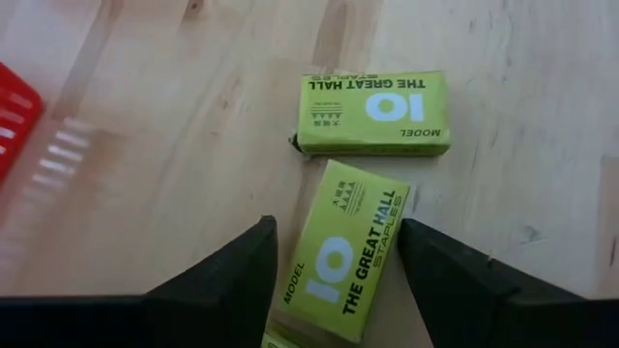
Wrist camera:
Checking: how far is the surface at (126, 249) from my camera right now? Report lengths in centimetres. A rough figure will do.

12 centimetres.

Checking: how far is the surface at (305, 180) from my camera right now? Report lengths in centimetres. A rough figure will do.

13 centimetres.

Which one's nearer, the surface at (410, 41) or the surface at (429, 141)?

The surface at (429, 141).

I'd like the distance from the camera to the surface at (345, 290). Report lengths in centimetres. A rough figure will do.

10 centimetres.

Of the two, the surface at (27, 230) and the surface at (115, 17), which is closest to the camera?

The surface at (27, 230).

